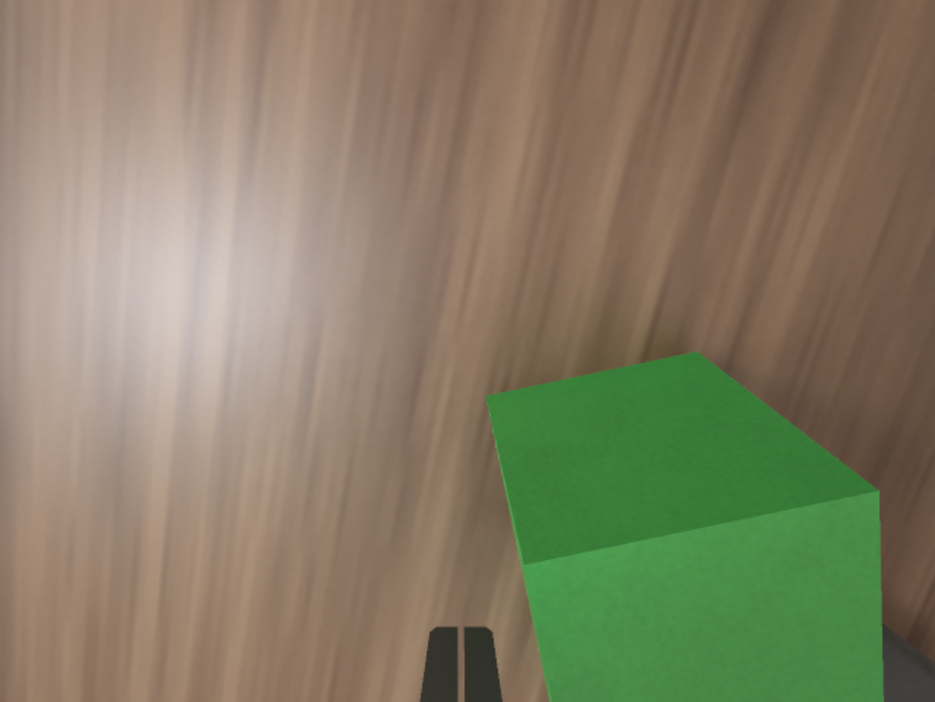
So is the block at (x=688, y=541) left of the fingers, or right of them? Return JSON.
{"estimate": "right"}
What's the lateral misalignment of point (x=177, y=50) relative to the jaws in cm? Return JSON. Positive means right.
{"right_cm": -3.8}
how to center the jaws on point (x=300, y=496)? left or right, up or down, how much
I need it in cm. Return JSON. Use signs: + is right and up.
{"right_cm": -2.6, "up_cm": 0.9}
